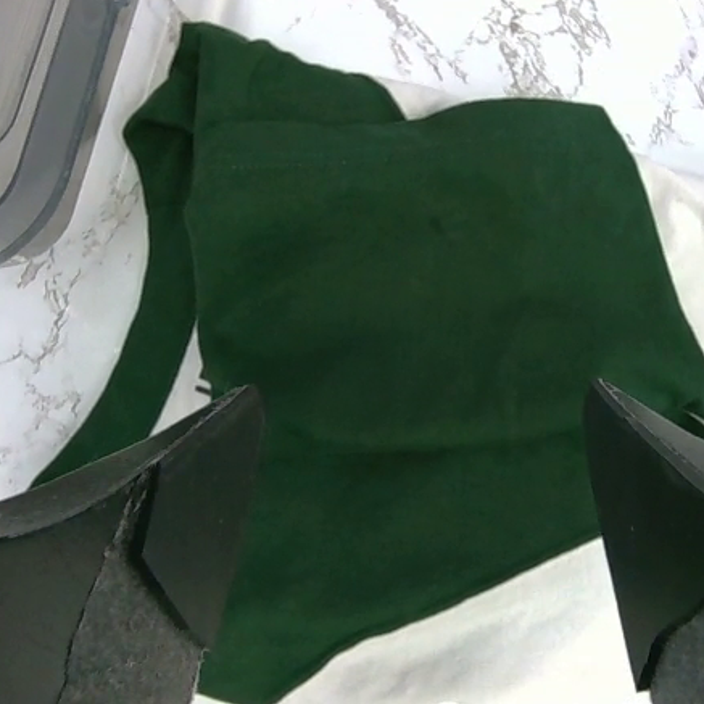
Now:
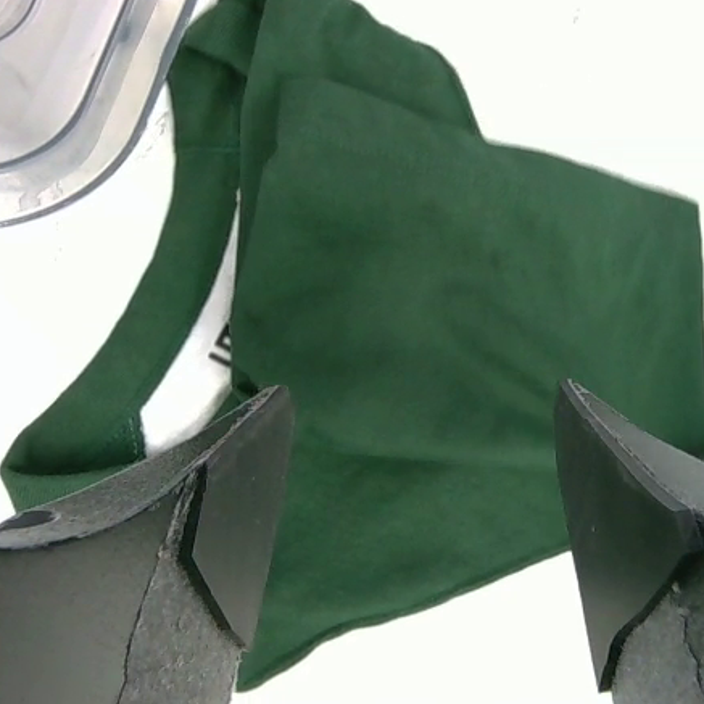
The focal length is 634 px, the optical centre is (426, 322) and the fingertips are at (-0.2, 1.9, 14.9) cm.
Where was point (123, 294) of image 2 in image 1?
[116, 347]
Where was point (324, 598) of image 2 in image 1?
[330, 607]
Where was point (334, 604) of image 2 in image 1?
[341, 613]
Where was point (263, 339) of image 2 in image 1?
[231, 355]
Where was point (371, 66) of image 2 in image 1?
[304, 102]
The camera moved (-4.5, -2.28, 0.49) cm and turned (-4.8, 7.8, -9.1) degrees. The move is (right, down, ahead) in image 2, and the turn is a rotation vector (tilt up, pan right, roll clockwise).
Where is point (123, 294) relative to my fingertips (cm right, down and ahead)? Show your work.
Same point in image 1: (116, 347)
Lens distortion: small
Corrected for the turn = (116, 347) rotated by (4.8, -7.8, 9.1) degrees = (4, 233)
Shift in x = 4 - 123 = -119 px
Pixels from centre = 4 - 426 = -422 px
Depth = (focal length * move right - pixels from centre * move ahead) / shift = (634 * (-4.5) - (-422) * 0.49) / (-119) = (-2853 - (-206.78)) / (-119) = -2646.22 / (-119) = 22.2 cm
Right of the camera = (x - centre x) * depth / focal length = (123 - 426) * 22.2 / 634 = -10.6 cm
Down from the camera = (y - centre y) * depth / focal length = (294 - 322) * 22.2 / 634 = -1.0 cm
Offset = (right, down, depth) - fingertips = (-10.6, -1.0, 22.2) - (-0.2, 1.9, 14.9) = (-10.4, -2.9, 7.3) cm
Between the fingers? no
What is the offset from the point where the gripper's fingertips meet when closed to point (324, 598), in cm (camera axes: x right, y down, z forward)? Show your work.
Same point in image 1: (330, 607)
Lens distortion: small
Corrected for the turn = (330, 607) rotated by (4.8, -7.8, 9.1) degrees = (204, 529)
Shift in x = 204 - 324 = -120 px
Pixels from centre = 204 - 426 = -222 px
Depth = (focal length * move right - pixels from centre * move ahead) / shift = (634 * (-4.5) - (-222) * 0.49) / (-120) = (-2853 - (-108.78)) / (-120) = -2744.22 / (-120) = 22.9 cm
Right of the camera = (x - centre x) * depth / focal length = (324 - 426) * 22.9 / 634 = -3.7 cm
Down from the camera = (y - centre y) * depth / focal length = (598 - 322) * 22.9 / 634 = 10.0 cm
Offset = (right, down, depth) - fingertips = (-3.7, 10.0, 22.9) - (-0.2, 1.9, 14.9) = (-3.5, 8.1, 8.0) cm
Between the fingers? no
